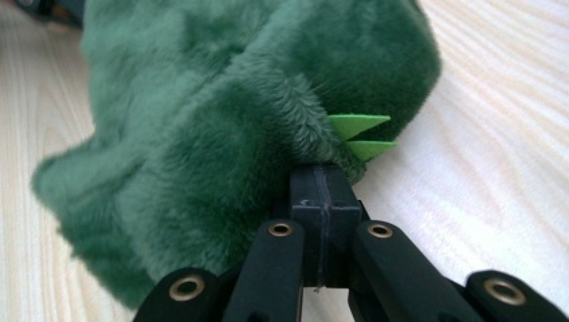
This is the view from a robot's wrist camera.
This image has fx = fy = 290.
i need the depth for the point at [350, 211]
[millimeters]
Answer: 74 millimeters.
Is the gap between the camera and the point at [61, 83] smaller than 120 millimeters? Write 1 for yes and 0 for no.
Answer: 0
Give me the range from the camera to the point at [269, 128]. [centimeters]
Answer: 8.8 centimeters.
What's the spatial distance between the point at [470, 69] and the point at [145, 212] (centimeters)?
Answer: 16.6 centimeters.
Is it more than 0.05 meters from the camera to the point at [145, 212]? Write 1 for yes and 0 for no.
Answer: 1
